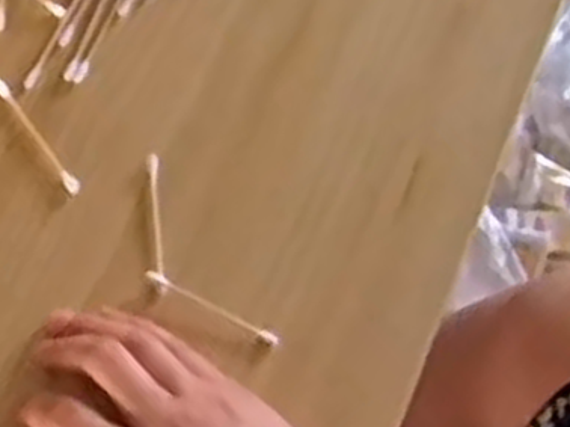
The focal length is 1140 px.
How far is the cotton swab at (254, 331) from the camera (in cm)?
55.0
